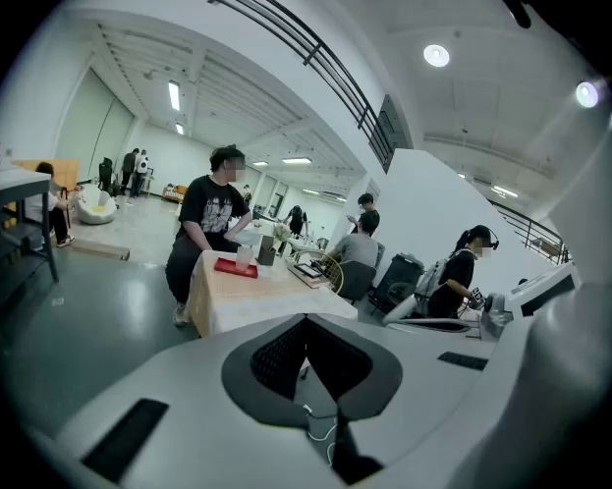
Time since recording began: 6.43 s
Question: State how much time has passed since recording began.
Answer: 6.43 seconds have passed since recording began.

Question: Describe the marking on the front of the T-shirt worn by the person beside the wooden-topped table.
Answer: a pale printed graphic

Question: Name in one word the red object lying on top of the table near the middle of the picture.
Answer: tray

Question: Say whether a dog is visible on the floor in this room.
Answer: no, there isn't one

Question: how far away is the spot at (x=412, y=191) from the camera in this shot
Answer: ~9.4ft

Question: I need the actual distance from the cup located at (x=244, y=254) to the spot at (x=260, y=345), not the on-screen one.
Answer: ~2.1ft

